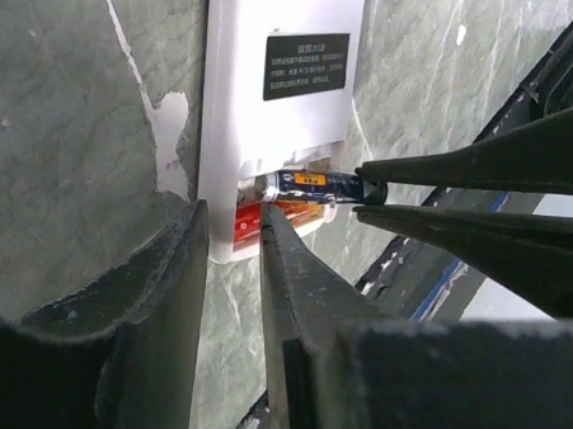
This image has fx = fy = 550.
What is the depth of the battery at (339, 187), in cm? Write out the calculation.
Actual size ≈ 4.2 cm
Endpoints: (252, 184), (387, 190)
Size in the image = sqrt((387 - 252)^2 + (190 - 184)^2) = 135 px
Distance from the camera = focal length * actual size / size in the image = 550 * 4.2 / 135 = 17.1 cm
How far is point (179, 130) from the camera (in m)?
0.151
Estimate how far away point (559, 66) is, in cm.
38.6
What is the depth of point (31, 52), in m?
0.116
